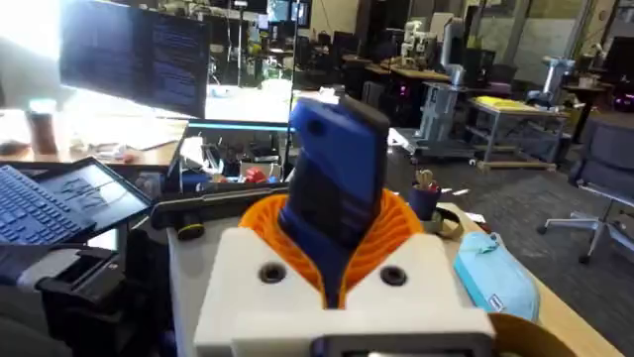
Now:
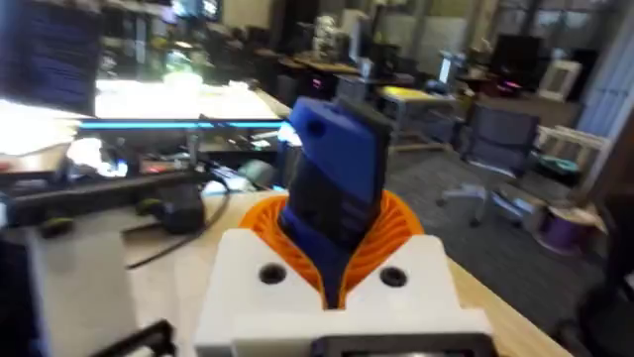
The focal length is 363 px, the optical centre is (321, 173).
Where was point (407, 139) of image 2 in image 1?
[502, 154]
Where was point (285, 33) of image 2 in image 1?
[371, 38]
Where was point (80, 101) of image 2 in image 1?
[190, 104]
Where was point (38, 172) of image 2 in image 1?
[156, 165]
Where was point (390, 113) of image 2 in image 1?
[483, 125]
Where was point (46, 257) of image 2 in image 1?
[174, 258]
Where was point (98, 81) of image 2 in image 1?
[206, 86]
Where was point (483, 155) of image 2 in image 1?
[597, 179]
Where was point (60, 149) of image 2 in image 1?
[172, 145]
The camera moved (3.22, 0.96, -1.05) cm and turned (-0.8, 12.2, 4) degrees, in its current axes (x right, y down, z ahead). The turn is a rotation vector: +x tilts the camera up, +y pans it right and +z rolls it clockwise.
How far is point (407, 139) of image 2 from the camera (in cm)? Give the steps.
Match in image 1: (502, 154)
Lens distortion: small
Corrected for the turn = (502, 154) rotated by (0.8, -12.2, -4) degrees = (412, 141)
Shift in x = 412 − 407 = 5 px, too small to triangulate
Estimated depth ≈ 484.4 cm
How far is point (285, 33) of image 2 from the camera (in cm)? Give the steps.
Match in image 1: (371, 38)
Lens distortion: small
Corrected for the turn = (371, 38) rotated by (0.8, -12.2, -4) degrees = (284, 32)
Shift in x = 284 − 285 = -1 px, too small to triangulate
Estimated depth ≈ 556.5 cm
